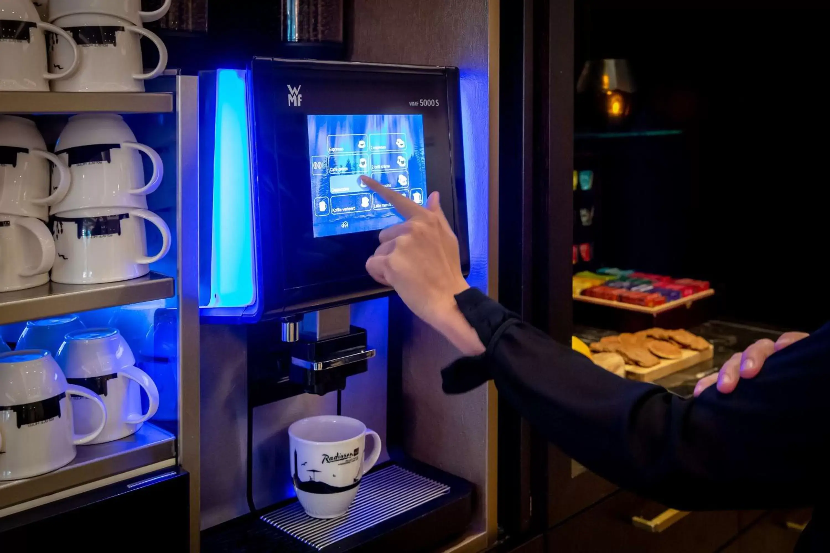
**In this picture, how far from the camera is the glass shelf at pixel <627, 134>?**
~2.76 meters

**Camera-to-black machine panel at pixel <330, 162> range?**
~1.70 meters

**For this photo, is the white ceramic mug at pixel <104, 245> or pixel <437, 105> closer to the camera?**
the white ceramic mug at pixel <104, 245>

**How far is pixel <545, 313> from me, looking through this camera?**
~1.93 meters

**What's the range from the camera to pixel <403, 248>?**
~1.60 meters

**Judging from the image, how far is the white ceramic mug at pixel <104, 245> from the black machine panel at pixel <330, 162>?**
~0.33 meters

